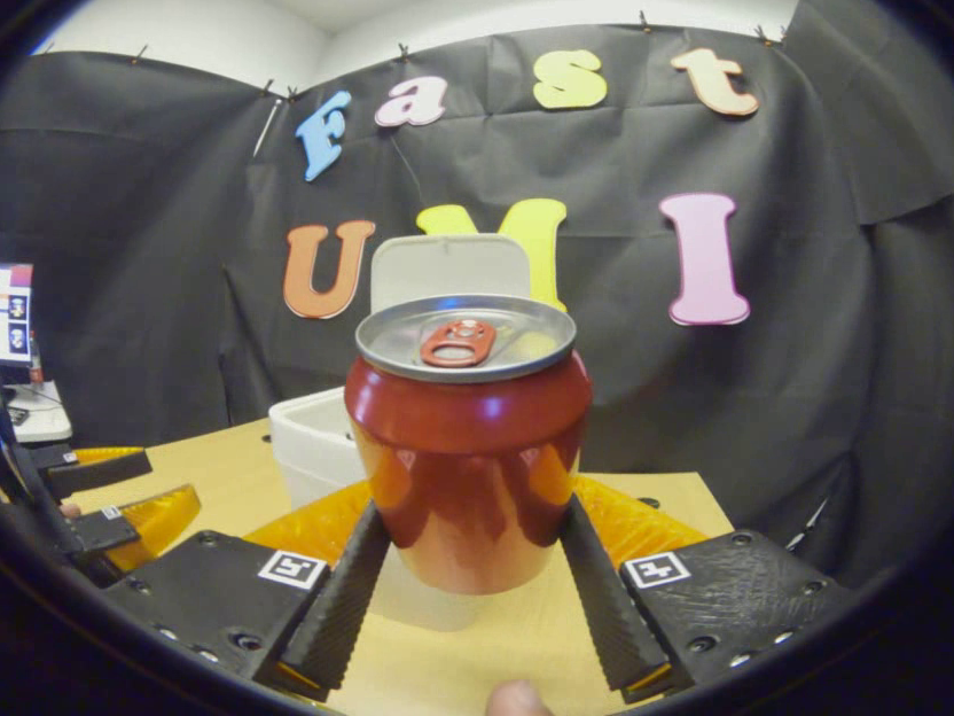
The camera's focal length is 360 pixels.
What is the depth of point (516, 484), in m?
0.080
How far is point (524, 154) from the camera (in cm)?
78.2
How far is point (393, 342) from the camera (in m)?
0.092
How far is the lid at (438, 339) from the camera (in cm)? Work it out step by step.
Physical span ≈ 5.6 cm
Edges: (357, 343), (574, 334)
Apparent span = √((574 - 357)² + (343 - 334)²) = 217 px
Distance from the camera = focal length × physical span / apparent span = 360 × 5.6 / 217 = 9.3 cm
